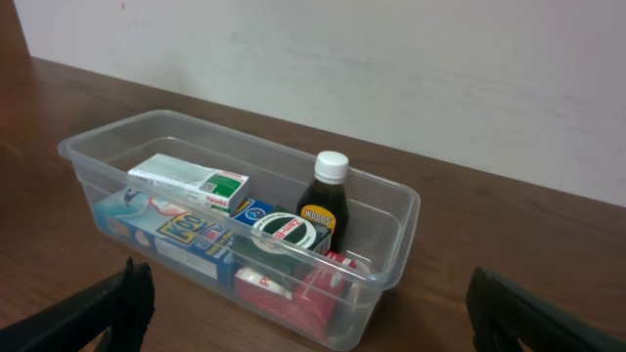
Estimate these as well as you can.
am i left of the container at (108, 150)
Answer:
no
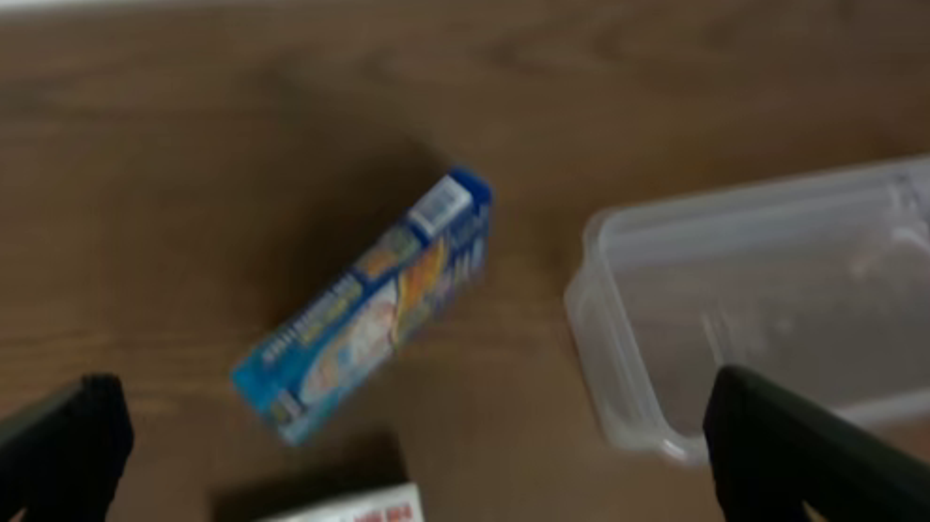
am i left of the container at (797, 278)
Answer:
yes
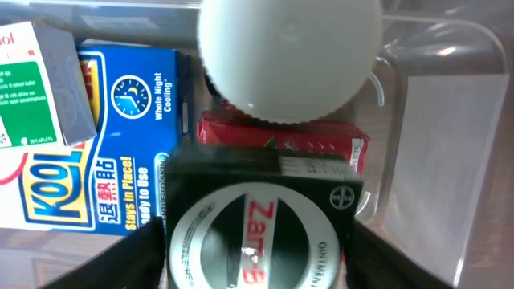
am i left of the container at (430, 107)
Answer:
yes
